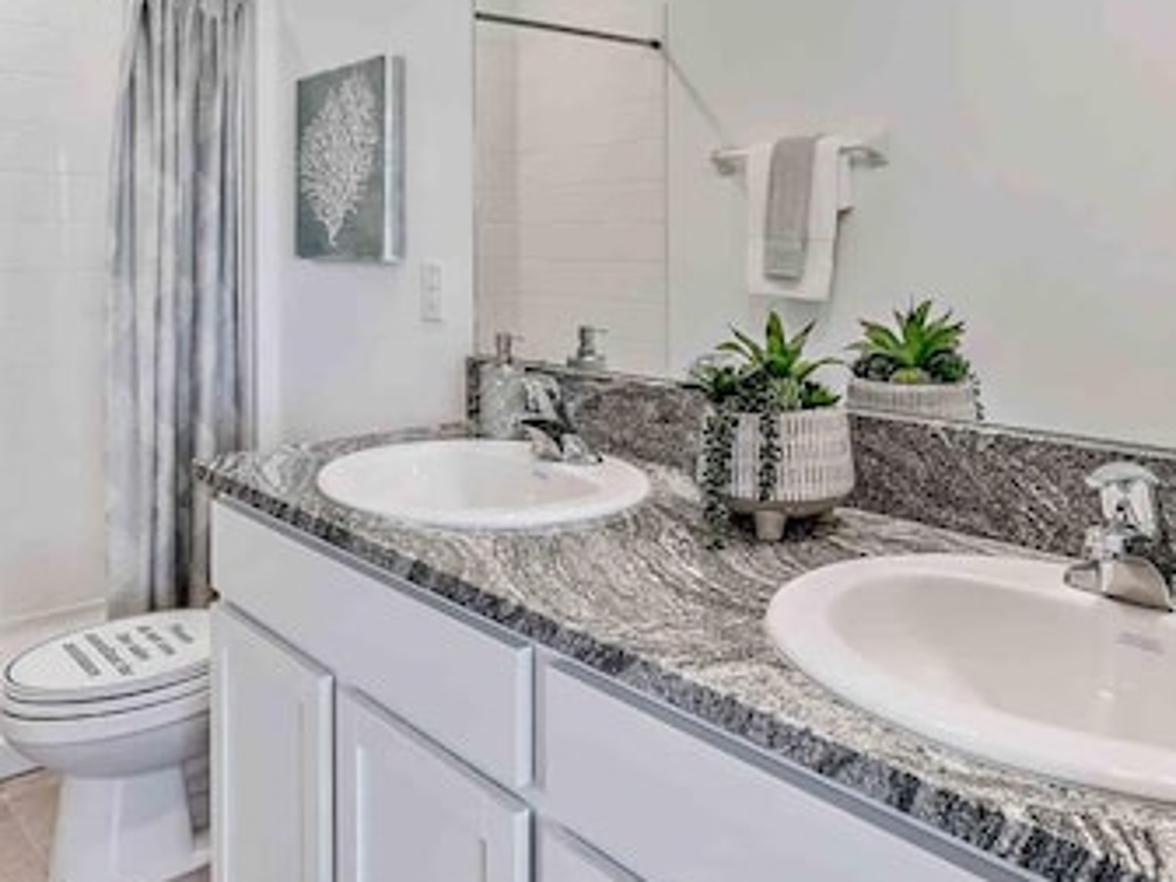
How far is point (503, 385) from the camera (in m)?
1.841
